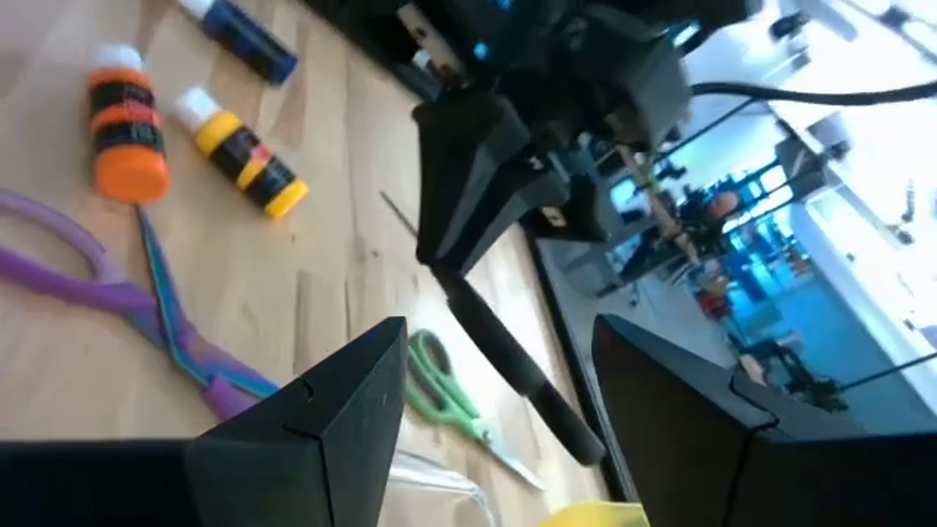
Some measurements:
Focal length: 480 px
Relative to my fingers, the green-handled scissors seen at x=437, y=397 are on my left.
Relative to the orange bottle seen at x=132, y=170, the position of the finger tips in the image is lower.
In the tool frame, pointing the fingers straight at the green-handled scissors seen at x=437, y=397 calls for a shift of 3.6 cm to the left and 18.2 cm down.
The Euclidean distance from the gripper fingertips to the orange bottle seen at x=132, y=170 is 24.6 cm.
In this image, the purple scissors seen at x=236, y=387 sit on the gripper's left.
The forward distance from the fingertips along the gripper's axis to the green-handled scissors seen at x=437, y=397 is 22.6 cm.
